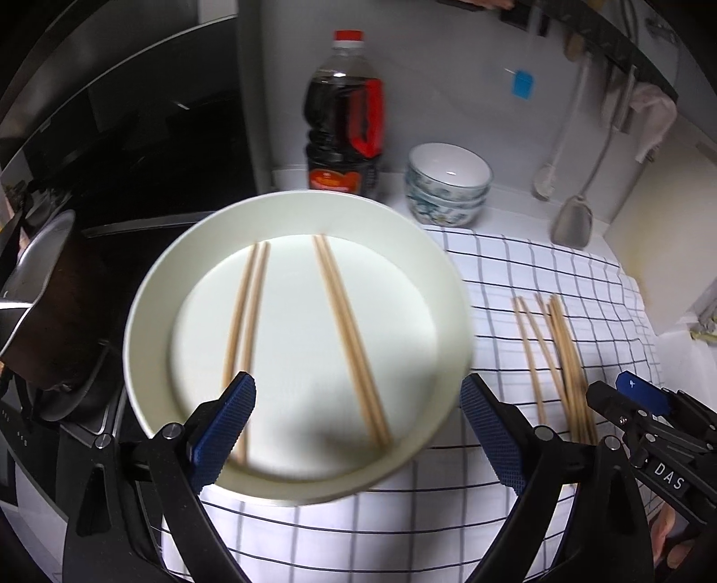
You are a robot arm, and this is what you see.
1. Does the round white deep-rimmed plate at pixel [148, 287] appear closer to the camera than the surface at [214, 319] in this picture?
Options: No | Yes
Yes
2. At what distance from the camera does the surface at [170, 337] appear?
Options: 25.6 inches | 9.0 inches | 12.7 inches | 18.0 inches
9.0 inches
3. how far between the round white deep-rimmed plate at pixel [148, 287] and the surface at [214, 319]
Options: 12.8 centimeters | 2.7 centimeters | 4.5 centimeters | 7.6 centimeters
7.6 centimeters
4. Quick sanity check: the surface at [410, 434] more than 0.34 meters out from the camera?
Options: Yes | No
No
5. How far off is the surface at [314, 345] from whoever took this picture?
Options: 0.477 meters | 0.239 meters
0.239 meters
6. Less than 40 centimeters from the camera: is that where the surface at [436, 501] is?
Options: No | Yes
Yes
